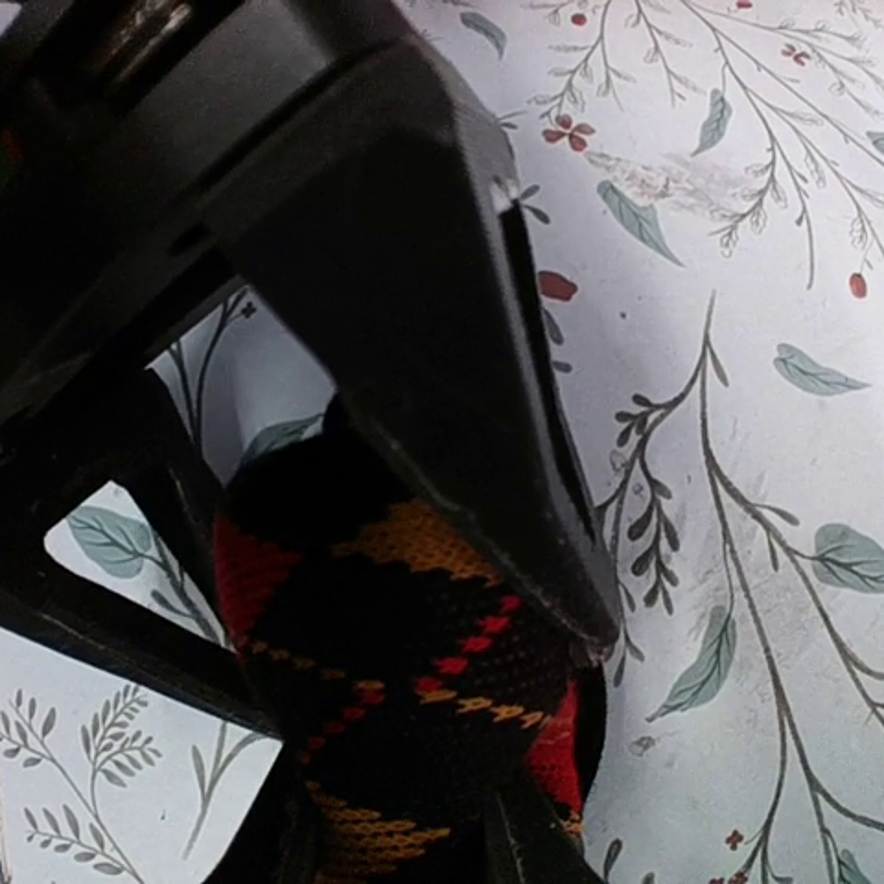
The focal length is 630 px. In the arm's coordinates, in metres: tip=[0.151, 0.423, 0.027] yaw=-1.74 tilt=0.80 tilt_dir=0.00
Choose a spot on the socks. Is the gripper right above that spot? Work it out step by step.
Socks: at (391, 682)
Where the gripper would land: (421, 739)
Gap right in the picture ≈ 0.004 m
Gap up in the picture ≈ 0.015 m
Picture right, in the arm's axes = (cos(yaw), sin(yaw)) = (cos(-1.74), sin(-1.74)) = (-0.168, -0.986)
Picture up, in the arm's axes = (-sin(yaw), cos(yaw)) = (0.986, -0.168)
Move = gap right × picture right + gap up × picture up = 0.004 × (-0.168, -0.986) + 0.015 × (0.986, -0.168) = (0.014, -0.006) m
Goal = tip + move = (0.151, 0.423) + (0.014, -0.006) = (0.165, 0.417) m
Length of the move = √(0.014² + (-0.006)²) = 0.015 m
Lined up (within 0.02 m)? 0.015 < 0.02, so yes
